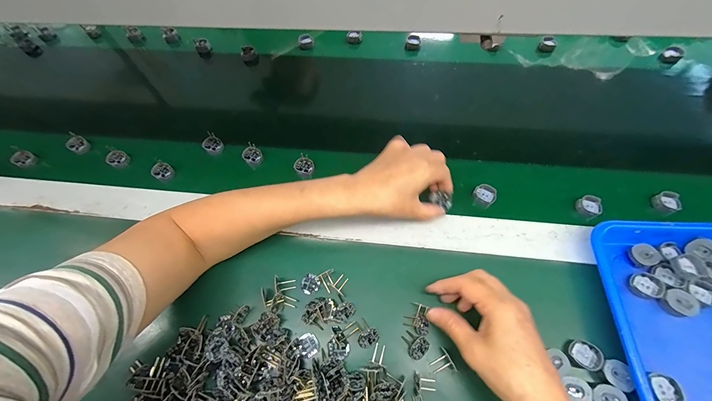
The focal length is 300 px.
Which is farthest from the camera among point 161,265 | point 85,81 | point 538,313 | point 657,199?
point 85,81

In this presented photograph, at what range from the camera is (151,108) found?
3.226 ft

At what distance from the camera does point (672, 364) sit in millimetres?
298

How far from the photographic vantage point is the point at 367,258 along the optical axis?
395mm

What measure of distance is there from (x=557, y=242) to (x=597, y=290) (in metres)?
0.063

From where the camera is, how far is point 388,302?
1.268 ft

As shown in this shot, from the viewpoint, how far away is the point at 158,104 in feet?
3.188

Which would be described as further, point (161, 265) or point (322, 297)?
point (322, 297)

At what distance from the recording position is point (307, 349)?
333 millimetres

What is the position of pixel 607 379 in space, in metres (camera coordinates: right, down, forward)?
(0.248, 0.176, 0.294)

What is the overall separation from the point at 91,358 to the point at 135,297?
50 mm

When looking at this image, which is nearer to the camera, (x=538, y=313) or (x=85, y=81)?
(x=538, y=313)

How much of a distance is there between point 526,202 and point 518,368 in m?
0.261

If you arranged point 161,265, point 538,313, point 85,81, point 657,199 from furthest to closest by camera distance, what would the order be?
1. point 85,81
2. point 657,199
3. point 538,313
4. point 161,265

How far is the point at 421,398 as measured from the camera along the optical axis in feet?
1.005

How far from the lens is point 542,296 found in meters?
0.355

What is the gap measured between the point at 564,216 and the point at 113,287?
52.3 centimetres

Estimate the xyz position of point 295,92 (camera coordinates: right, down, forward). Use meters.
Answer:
(-0.206, -0.368, 1.021)

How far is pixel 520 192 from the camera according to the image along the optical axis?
42.9 centimetres

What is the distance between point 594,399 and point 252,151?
0.502 m

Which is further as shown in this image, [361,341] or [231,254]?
[231,254]

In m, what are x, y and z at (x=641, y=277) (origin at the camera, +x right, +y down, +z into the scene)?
(0.319, 0.086, 0.335)

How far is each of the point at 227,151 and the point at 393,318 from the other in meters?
0.349
